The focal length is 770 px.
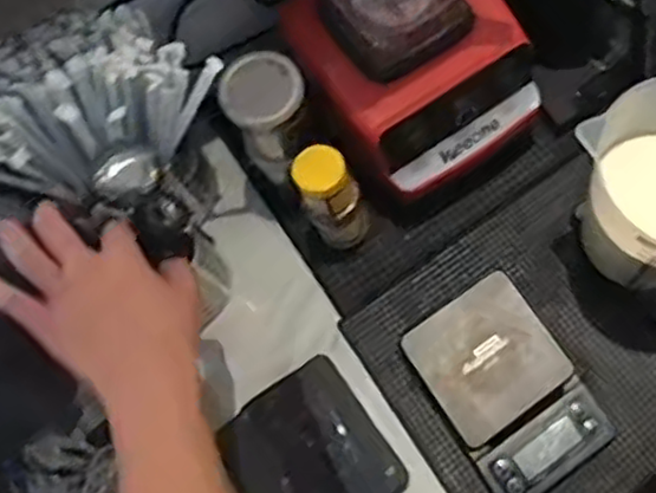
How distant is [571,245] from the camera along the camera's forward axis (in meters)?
0.778

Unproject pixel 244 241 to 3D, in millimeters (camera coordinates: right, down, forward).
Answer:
(-83, -8, 840)

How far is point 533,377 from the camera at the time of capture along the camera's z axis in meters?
0.731

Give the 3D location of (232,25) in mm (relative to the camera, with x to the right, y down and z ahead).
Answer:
(-92, -220, 763)

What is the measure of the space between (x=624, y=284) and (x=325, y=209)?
0.303 metres

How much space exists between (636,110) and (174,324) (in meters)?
0.538

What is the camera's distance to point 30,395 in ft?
2.331

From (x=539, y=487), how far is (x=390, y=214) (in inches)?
12.10

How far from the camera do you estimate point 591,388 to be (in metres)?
0.727

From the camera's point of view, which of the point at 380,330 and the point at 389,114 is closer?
the point at 389,114

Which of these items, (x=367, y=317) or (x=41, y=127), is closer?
(x=41, y=127)

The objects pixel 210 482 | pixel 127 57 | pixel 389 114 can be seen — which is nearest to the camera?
pixel 210 482

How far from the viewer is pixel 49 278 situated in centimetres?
57.0

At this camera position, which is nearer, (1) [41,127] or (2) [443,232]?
(1) [41,127]

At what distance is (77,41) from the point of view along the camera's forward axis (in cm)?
64.2

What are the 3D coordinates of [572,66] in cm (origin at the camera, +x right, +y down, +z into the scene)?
(26.7, -19.6, 78.9)

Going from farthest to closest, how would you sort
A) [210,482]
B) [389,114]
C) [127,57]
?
[389,114] > [127,57] > [210,482]

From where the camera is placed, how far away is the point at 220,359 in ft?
2.639

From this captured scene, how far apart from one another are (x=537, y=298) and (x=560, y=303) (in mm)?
25

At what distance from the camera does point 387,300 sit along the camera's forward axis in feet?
2.644

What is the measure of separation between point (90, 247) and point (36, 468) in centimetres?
18.0

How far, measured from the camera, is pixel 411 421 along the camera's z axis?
0.753 meters

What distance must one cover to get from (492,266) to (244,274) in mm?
260
